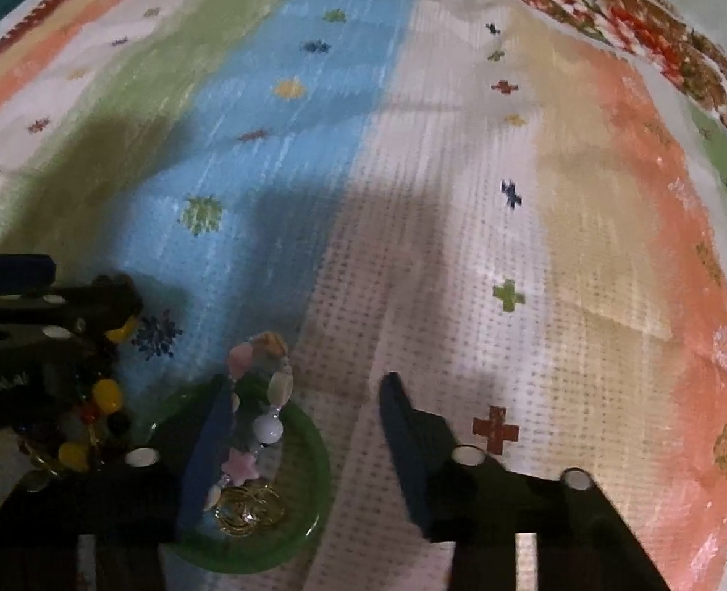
The camera sees pixel (312,456) at a depth of 122 millimeters.
The camera sees pixel (546,277) at a depth of 165 millimeters.
Pixel (201,434) and pixel (312,456) sit about 53 millimeters from each other.
In this photo, of pixel (201,434) and pixel (410,265), the one closer to the camera is pixel (201,434).
Checking pixel (549,149) against pixel (294,233), the one with less depth is pixel (294,233).
Measured in 3D, the distance from pixel (549,149) to pixel (253,539) is 254 millimeters.
Pixel (410,265) lies at a distance from pixel (294,233) of about 51 millimeters.
